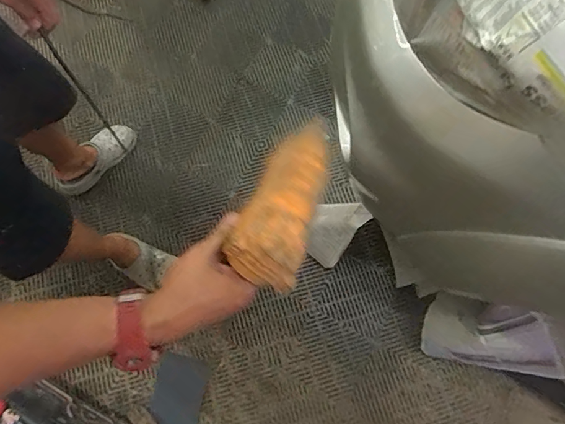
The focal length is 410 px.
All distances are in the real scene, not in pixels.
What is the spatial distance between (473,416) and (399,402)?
20.6cm

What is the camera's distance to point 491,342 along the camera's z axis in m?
0.901

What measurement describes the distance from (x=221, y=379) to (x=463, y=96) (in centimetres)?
101.2

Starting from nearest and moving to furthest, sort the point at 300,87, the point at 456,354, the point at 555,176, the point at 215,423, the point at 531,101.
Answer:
the point at 531,101, the point at 555,176, the point at 456,354, the point at 215,423, the point at 300,87

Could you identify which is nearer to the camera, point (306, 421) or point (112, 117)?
point (306, 421)

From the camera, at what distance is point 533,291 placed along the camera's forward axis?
31.00 inches

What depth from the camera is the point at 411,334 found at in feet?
3.953

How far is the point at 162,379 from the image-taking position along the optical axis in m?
1.179

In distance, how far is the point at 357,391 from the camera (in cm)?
117.0

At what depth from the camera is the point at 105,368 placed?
1.164 metres

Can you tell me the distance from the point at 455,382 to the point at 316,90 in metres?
1.369

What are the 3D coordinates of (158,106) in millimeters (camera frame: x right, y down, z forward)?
(-473, -401, 1566)

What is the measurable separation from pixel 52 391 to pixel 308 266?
0.741 m

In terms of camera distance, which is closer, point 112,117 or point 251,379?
point 251,379

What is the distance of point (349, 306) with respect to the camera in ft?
4.090

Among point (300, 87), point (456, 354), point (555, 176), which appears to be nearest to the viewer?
point (555, 176)

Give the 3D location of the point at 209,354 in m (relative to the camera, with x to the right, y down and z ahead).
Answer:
(-0.210, 0.406, 1.170)

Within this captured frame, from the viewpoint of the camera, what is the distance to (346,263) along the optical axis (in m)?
1.266

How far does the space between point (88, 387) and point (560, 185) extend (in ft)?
3.818

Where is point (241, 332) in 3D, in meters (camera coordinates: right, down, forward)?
(-0.120, 0.355, 1.206)

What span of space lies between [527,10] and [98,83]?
1483 mm

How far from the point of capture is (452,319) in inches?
39.18

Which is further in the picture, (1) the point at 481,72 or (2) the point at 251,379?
(2) the point at 251,379
